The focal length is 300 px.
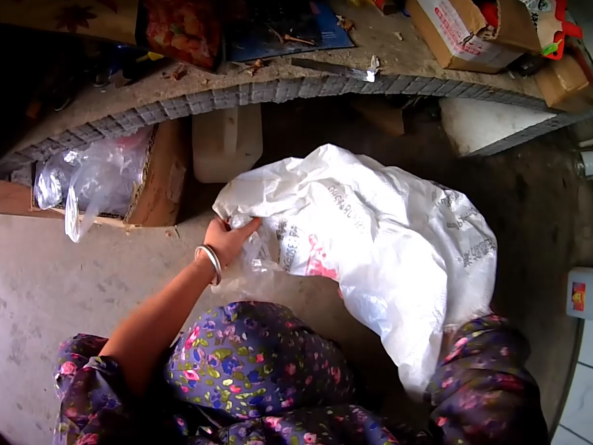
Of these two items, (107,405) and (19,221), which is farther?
(19,221)

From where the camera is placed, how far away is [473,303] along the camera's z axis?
0.310m

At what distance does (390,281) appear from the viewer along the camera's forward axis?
0.367 meters

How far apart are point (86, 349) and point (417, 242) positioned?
0.463 m

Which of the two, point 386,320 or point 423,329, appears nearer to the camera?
point 423,329

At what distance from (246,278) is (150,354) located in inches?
7.87

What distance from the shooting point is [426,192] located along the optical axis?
381 millimetres

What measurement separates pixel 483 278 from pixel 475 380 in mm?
142

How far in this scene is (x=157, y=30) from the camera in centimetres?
17.4

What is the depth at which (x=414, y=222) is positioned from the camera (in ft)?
1.176

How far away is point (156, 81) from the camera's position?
0.736ft

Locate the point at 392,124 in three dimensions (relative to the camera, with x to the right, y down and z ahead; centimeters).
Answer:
(24.7, -24.3, 68.8)

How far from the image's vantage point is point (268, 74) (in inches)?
9.47

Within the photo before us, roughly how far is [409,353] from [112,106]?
1.320 feet

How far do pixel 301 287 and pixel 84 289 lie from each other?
569mm

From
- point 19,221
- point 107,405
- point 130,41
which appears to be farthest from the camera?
point 19,221

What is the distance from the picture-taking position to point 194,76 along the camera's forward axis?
230 mm

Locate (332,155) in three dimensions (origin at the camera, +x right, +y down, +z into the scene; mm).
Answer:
(55, -99, 427)

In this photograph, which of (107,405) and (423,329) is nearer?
(107,405)

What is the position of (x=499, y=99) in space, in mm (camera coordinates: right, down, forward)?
(313, -183, 336)

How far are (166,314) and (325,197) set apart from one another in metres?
0.268

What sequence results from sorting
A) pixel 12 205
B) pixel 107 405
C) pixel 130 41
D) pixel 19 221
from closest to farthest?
pixel 130 41, pixel 107 405, pixel 12 205, pixel 19 221

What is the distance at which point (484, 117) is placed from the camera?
0.633 meters
